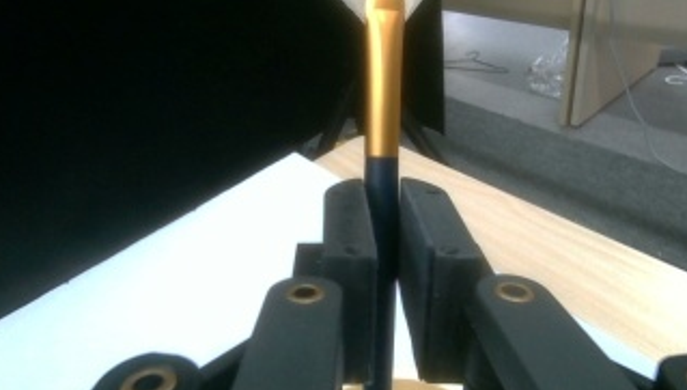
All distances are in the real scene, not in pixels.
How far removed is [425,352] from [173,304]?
1.059ft

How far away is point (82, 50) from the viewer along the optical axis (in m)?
0.37

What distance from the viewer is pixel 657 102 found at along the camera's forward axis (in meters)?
1.75

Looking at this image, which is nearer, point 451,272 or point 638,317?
point 451,272

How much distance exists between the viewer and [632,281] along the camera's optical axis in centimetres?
33.7

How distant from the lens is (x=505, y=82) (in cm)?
201.9

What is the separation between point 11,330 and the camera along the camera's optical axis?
0.36 metres

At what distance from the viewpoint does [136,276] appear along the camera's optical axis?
0.39 m

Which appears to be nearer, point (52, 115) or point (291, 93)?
point (52, 115)

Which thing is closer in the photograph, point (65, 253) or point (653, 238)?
point (65, 253)

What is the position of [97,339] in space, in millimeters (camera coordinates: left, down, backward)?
(183, 107, -346)

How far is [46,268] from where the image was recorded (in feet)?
1.33

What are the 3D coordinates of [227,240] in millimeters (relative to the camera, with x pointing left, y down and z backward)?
(103, 40, -412)

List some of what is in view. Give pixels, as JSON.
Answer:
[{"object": "handle", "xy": [377, 253]}]

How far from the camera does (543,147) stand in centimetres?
170.7

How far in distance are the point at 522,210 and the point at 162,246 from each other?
32.1 cm

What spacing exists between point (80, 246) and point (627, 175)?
5.214 feet

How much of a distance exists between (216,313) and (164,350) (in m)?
0.04
